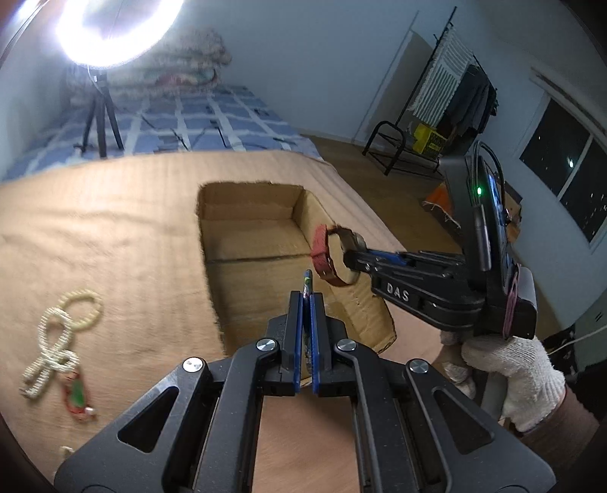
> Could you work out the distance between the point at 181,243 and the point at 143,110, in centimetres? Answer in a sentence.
The distance of the point at 181,243 from the point at 143,110 is about 65.9 centimeters.
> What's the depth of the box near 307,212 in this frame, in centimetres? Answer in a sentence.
The picture puts the box near 307,212 at a depth of 36.1 centimeters.
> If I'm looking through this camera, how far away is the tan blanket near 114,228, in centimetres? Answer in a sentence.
Seen from the camera, the tan blanket near 114,228 lies at a depth of 25.0 centimeters.
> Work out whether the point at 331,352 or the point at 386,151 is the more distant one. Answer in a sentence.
Comparing the point at 386,151 and the point at 331,352, the more distant object is the point at 386,151.
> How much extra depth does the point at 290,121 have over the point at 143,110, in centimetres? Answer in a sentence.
Along the optical axis, the point at 290,121 is offset behind the point at 143,110 by 109.8 centimeters.
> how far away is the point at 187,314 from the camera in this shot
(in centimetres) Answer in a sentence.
In camera coordinates, the point at 187,314 has a depth of 22.0 centimeters.
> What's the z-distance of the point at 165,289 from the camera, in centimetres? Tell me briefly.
The scene depth at the point at 165,289 is 22.9 centimeters.
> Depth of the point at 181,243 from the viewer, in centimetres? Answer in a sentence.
The camera sees the point at 181,243 at a depth of 28.3 centimeters.
